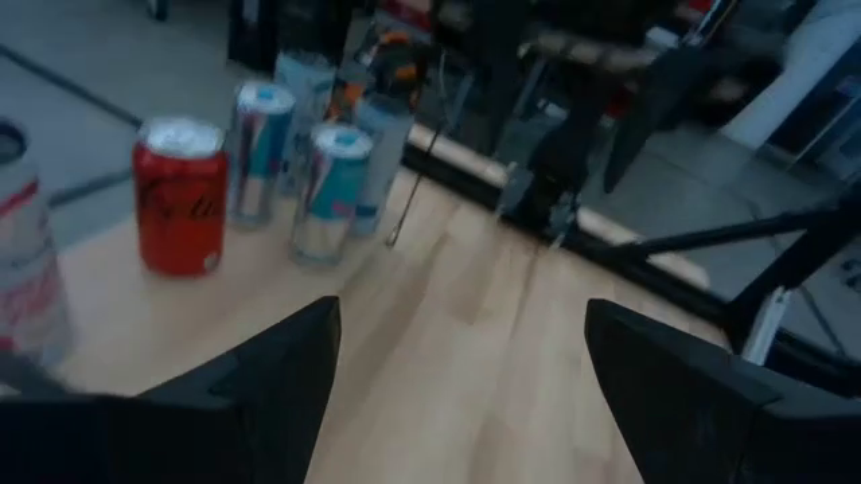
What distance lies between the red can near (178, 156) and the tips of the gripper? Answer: 0.284 m
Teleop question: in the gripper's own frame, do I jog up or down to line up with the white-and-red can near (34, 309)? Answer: down
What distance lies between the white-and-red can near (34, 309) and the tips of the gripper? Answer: 0.282 m
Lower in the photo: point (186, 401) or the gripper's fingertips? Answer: point (186, 401)
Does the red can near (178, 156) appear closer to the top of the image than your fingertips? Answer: yes
